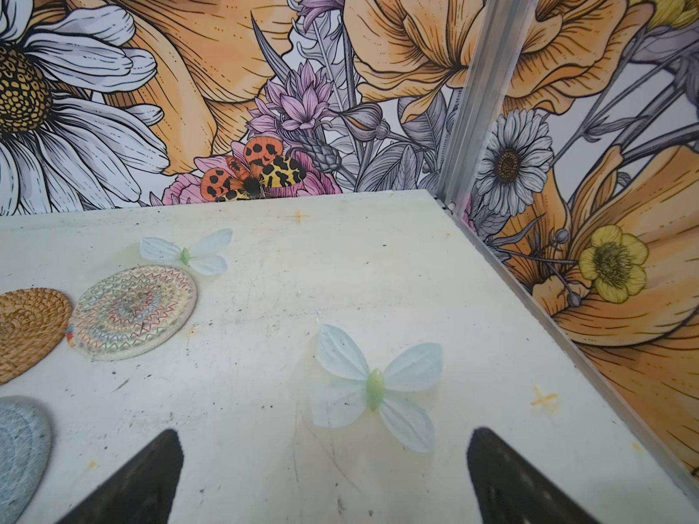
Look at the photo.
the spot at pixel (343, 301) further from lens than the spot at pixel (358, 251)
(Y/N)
N
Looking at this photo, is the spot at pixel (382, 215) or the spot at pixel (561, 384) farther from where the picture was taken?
The spot at pixel (382, 215)
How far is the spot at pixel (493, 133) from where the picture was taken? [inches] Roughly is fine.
~16 in
